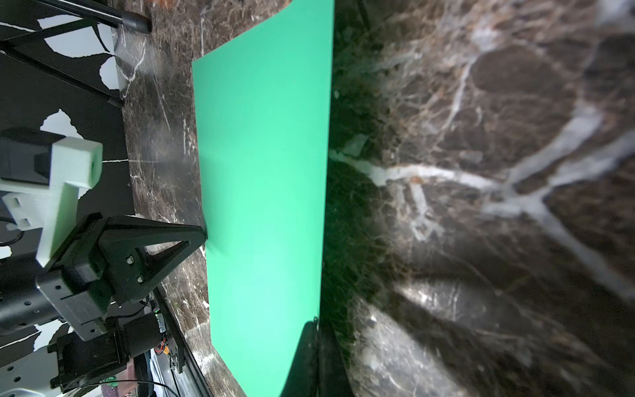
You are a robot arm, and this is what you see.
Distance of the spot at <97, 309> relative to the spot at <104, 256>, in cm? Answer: 3.7 centimeters
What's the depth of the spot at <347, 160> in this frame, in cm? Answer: 10.3 centimeters
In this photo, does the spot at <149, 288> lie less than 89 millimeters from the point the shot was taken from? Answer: no
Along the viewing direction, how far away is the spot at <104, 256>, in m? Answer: 0.169 meters
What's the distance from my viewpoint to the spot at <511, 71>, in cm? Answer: 6.2 centimeters
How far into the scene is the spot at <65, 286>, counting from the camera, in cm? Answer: 15.0 centimeters
